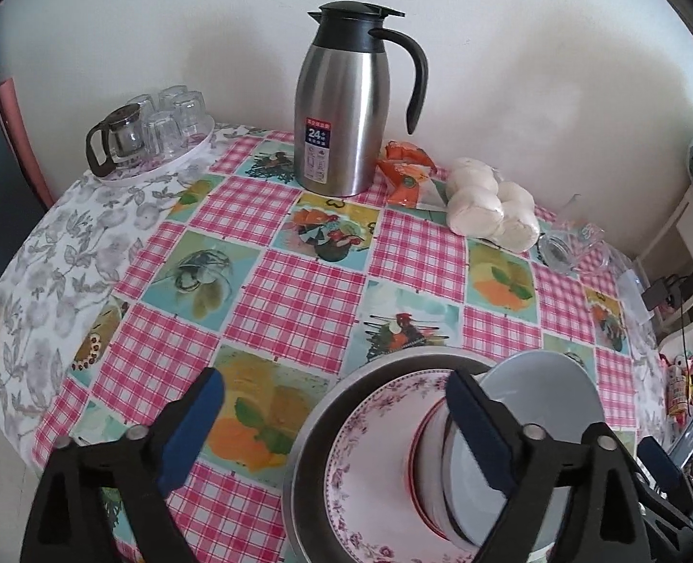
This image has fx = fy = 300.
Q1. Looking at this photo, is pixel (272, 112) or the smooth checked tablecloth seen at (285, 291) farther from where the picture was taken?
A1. pixel (272, 112)

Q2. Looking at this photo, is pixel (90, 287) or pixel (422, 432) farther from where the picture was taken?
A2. pixel (90, 287)

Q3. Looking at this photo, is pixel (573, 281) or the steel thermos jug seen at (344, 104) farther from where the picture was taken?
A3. pixel (573, 281)

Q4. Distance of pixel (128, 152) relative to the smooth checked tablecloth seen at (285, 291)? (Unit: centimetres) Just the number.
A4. 44.1

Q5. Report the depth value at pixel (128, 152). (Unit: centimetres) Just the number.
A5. 40.9

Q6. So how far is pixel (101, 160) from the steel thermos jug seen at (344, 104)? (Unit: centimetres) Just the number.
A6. 47.9

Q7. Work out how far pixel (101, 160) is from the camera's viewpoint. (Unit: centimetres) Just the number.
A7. 39.0

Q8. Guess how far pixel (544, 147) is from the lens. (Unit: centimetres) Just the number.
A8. 43.7

